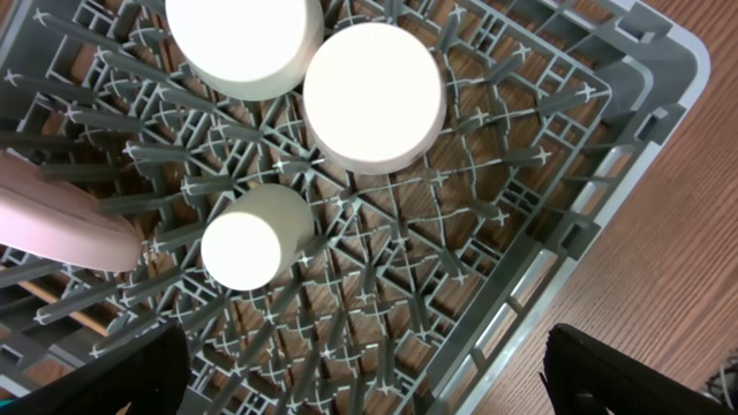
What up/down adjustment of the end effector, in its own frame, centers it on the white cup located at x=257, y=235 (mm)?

It's 54 mm down in the gripper's frame.

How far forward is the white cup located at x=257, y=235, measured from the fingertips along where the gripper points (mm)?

Looks like 153 mm.

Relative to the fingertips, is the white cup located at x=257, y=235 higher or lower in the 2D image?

In the 2D image, the white cup located at x=257, y=235 appears higher than the fingertips.

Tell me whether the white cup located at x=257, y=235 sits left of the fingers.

yes

